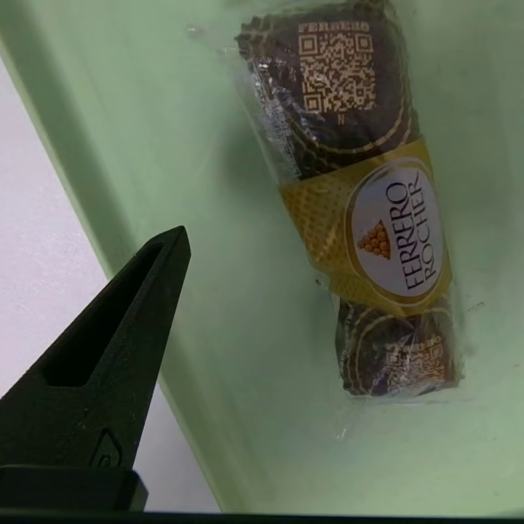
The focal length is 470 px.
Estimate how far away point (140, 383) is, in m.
0.090
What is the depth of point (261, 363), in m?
0.177
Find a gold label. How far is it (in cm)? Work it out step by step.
Location: (362, 208)
Edges: (352, 165), (403, 315)
Span in the image = √((403 - 352)² + (315 - 165)²) = 158 px
True span ≈ 4.2 cm
Depth = focal length · true span / span in the image = 470 · 4.2 / 158 = 12.5 cm
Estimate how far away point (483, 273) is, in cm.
16.3
